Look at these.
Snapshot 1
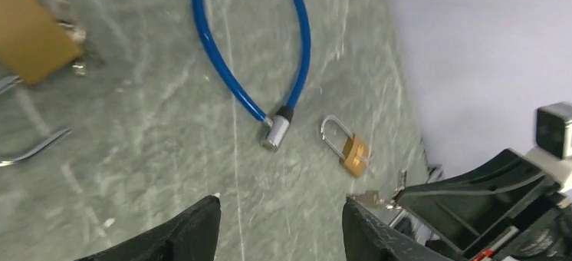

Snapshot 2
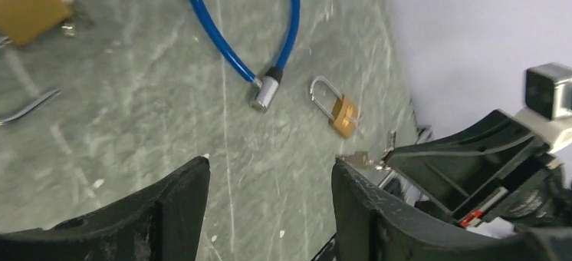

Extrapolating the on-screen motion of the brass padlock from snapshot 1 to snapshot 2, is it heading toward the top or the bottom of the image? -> The top
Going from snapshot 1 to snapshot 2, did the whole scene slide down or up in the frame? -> Up
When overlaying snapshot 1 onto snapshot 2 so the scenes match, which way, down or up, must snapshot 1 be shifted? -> Up
